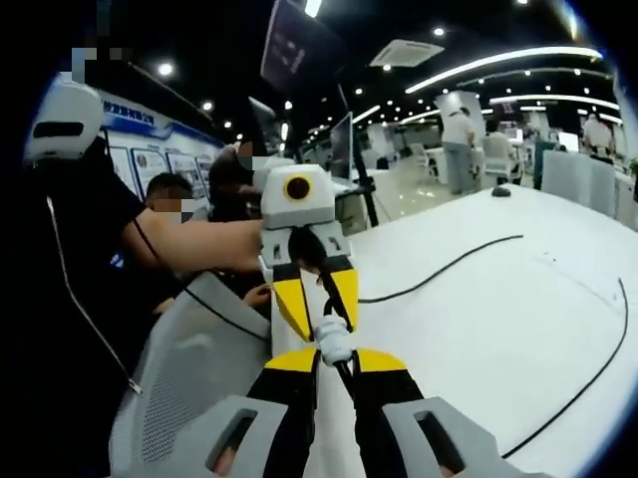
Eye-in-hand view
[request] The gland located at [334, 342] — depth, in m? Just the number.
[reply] 0.114
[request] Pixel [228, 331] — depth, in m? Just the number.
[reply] 0.301
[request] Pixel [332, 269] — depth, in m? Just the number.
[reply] 0.171
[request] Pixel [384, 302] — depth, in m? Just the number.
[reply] 0.374
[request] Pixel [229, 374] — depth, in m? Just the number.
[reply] 0.236
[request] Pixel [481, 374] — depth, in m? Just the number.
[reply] 0.179
